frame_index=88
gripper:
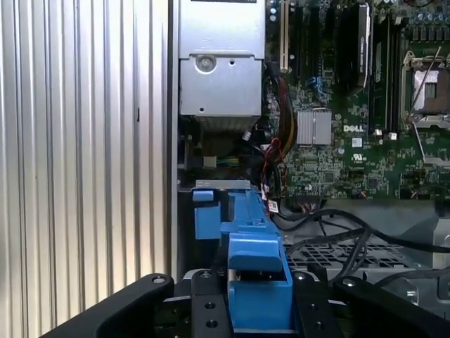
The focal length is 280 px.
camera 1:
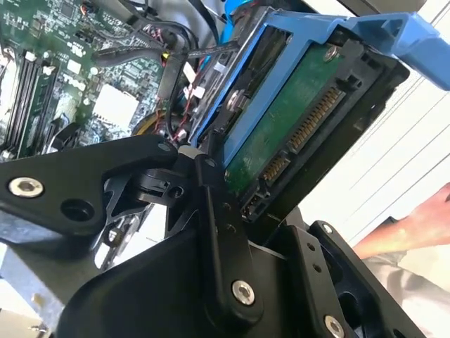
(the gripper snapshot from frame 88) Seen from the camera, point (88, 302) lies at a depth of 37.8 cm.
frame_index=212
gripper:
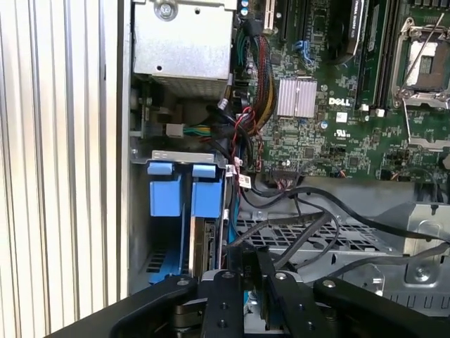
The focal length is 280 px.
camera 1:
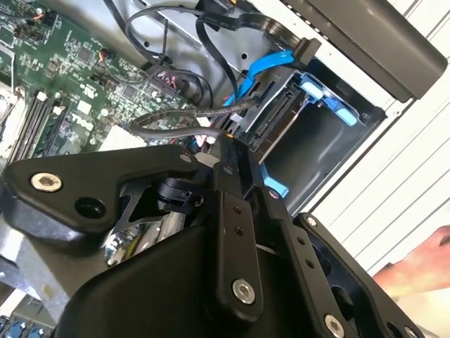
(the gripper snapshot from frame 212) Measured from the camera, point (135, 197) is 22.2 cm away.
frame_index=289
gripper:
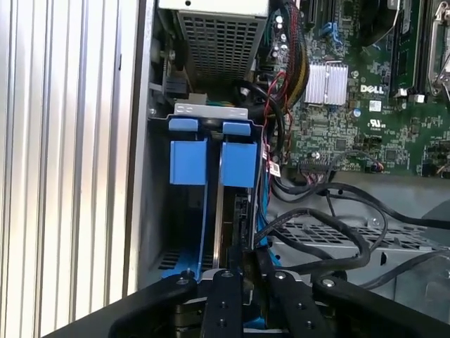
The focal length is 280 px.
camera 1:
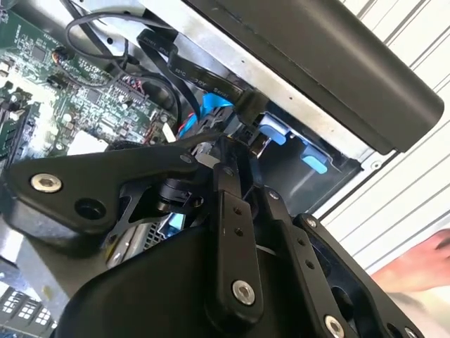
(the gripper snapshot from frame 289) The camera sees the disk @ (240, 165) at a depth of 16.7 cm.
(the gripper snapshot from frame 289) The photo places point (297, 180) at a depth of 30.9 cm.
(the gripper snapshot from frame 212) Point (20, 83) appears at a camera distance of 32.6 cm.
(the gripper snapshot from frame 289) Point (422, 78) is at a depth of 29.5 cm.
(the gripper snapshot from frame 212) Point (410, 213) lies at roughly 27.7 cm from the camera.
